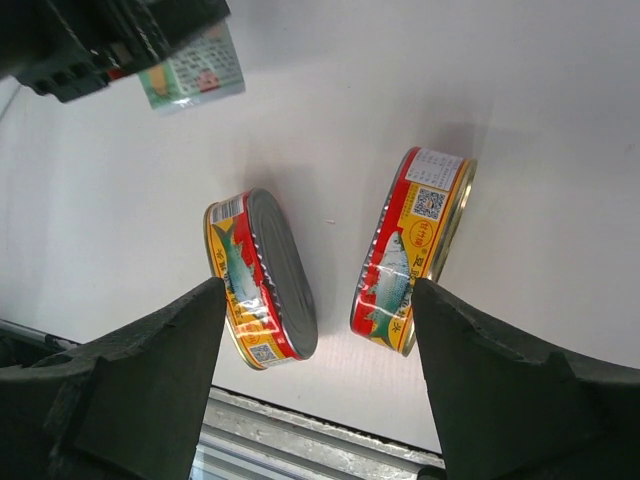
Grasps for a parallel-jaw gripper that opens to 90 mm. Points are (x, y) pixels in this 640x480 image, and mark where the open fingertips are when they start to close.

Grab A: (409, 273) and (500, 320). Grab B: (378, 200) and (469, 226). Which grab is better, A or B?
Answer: B

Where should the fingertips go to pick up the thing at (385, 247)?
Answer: [[365, 235], [456, 265]]

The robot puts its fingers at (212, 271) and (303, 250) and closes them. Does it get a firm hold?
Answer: Yes

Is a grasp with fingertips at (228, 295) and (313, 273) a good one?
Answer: Yes

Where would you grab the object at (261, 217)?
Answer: [[221, 285], [303, 266]]

